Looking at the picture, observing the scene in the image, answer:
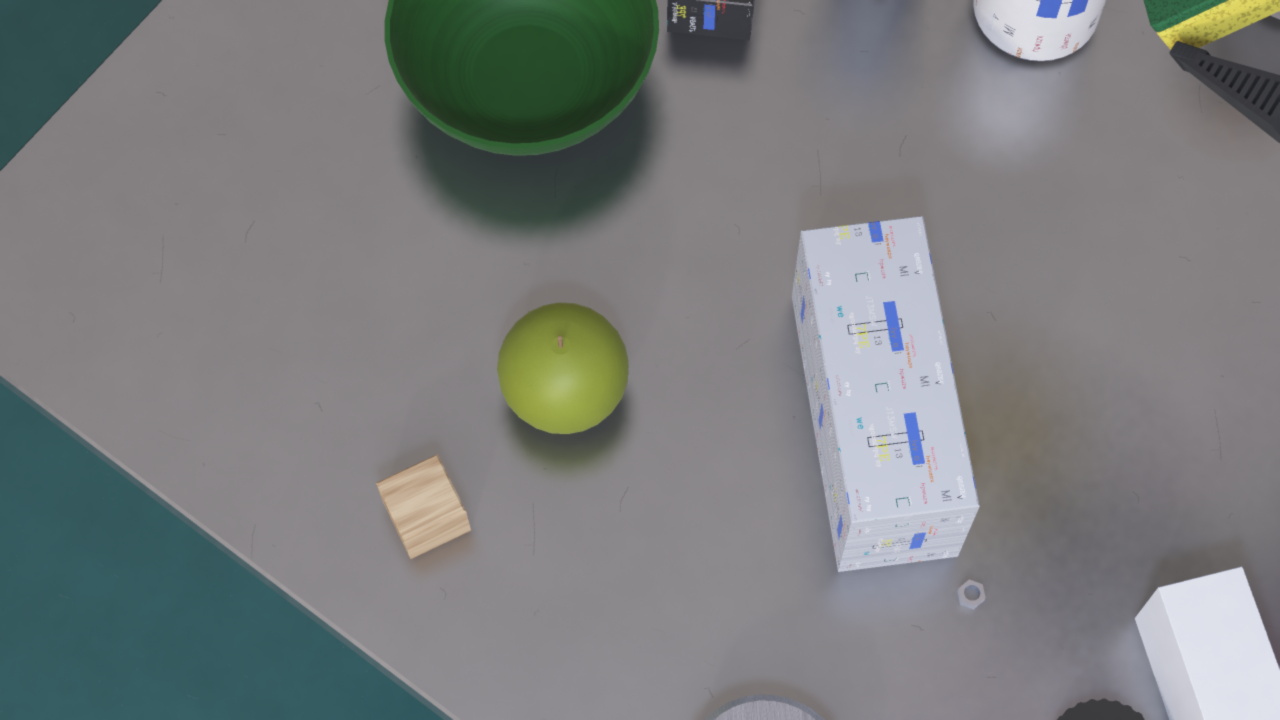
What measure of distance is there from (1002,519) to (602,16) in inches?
14.59

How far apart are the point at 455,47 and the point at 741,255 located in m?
0.209

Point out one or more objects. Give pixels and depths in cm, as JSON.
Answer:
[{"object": "bowl", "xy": [521, 66], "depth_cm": 130.4}, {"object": "box", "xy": [882, 394], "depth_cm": 113.6}]

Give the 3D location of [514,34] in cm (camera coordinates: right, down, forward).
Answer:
(-7.3, -19.0, 131.2)

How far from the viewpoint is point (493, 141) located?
1.226 meters

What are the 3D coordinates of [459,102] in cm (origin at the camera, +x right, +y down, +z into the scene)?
(-10.4, -14.8, 129.1)

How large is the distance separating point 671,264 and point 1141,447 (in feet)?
0.910

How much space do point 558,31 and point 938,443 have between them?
0.358 meters

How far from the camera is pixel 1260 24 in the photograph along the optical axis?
1.315 m

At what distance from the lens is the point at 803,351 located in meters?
1.228

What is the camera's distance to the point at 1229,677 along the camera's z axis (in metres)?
1.111

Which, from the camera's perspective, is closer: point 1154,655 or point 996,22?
point 1154,655

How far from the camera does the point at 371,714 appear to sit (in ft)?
6.418

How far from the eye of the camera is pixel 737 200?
127.6 cm

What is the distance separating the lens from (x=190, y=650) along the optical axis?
197.8cm

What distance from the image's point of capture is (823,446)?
3.904 ft

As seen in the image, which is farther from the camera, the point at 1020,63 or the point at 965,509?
the point at 1020,63

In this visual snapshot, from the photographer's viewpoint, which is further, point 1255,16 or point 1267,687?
point 1267,687
